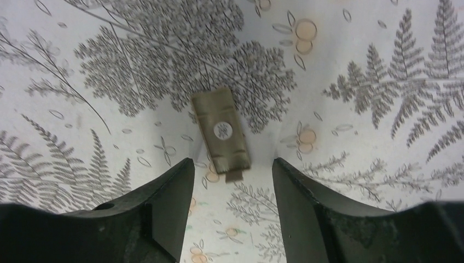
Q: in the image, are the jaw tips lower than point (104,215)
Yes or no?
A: No.
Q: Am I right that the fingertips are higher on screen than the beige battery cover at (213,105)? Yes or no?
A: No.
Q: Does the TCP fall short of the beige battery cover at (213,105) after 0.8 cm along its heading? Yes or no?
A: Yes.
